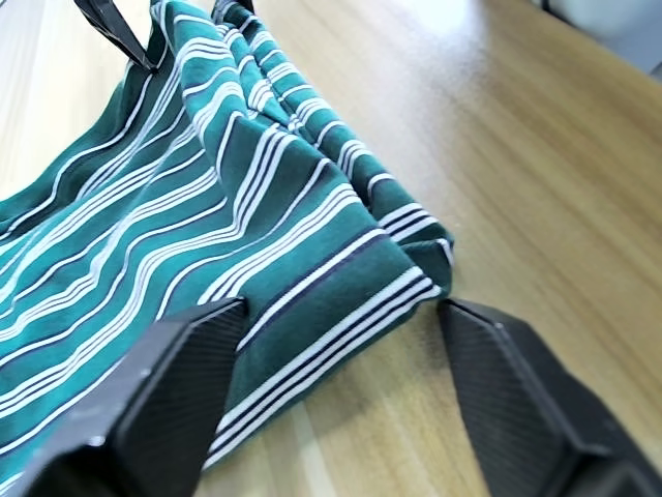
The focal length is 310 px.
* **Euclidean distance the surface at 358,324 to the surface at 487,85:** 0.104 m
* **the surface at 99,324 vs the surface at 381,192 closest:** the surface at 381,192
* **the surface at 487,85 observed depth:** 0.120 m
